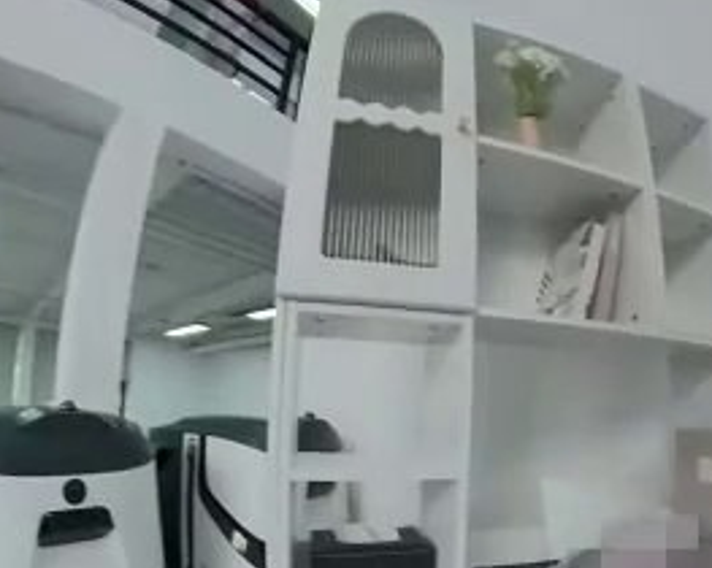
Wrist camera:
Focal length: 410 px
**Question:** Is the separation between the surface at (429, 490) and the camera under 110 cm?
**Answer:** Yep

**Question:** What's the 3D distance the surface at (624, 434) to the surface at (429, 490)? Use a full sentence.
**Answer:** The distance separating the surface at (624, 434) and the surface at (429, 490) is roughly 64.1 cm.

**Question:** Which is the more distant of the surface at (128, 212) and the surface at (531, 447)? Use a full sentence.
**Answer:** Ranking the surface at (128, 212) and the surface at (531, 447) by depth, the farther comes out as the surface at (128, 212).

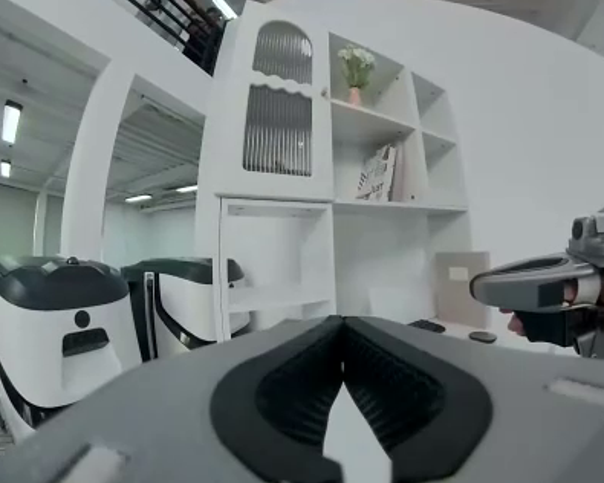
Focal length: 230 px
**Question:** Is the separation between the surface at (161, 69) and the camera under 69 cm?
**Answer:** Nope

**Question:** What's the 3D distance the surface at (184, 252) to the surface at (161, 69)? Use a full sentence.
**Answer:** The distance separating the surface at (184, 252) and the surface at (161, 69) is roughly 448.0 cm.

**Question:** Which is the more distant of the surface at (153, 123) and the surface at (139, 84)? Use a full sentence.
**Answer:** Ranking the surface at (153, 123) and the surface at (139, 84) by depth, the farther comes out as the surface at (153, 123).

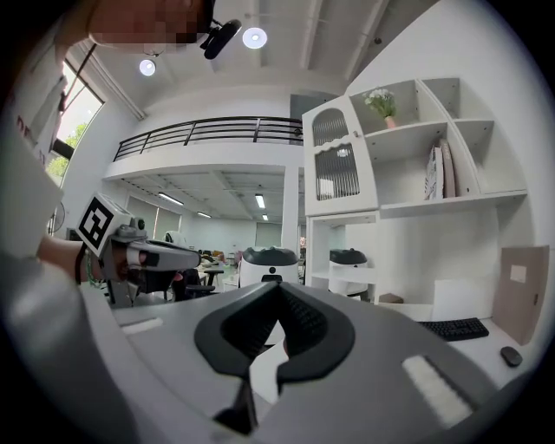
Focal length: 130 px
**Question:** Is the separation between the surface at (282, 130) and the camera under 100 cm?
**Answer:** Nope

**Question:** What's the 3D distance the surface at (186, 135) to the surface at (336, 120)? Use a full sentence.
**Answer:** The distance separating the surface at (186, 135) and the surface at (336, 120) is roughly 322.9 cm.

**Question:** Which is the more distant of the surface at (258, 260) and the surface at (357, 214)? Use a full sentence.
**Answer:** Ranking the surface at (258, 260) and the surface at (357, 214) by depth, the farther comes out as the surface at (258, 260).

